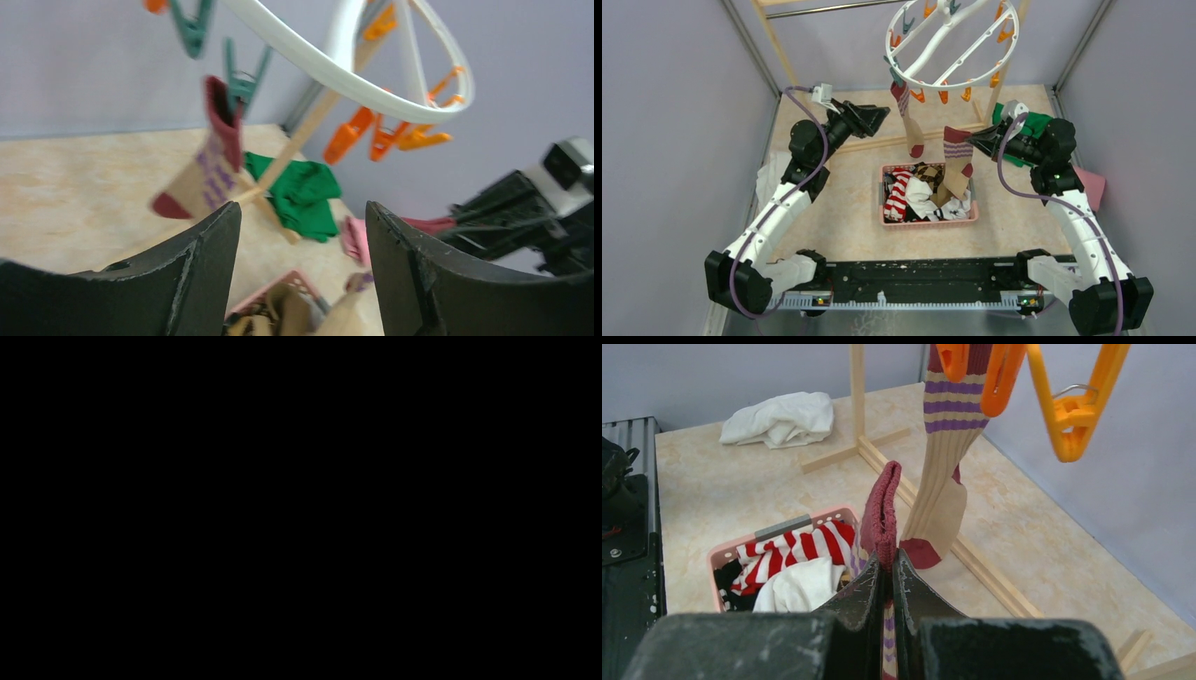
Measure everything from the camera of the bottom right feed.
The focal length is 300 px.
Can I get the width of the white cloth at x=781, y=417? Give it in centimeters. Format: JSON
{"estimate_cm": 11.4}
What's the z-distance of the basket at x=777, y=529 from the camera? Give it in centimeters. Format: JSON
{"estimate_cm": 42.9}
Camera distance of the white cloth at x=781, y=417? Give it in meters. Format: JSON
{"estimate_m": 0.638}
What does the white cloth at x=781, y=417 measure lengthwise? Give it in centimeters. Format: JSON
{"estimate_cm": 24.9}
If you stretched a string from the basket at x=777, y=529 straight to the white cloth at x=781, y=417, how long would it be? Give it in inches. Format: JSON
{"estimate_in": 12.5}
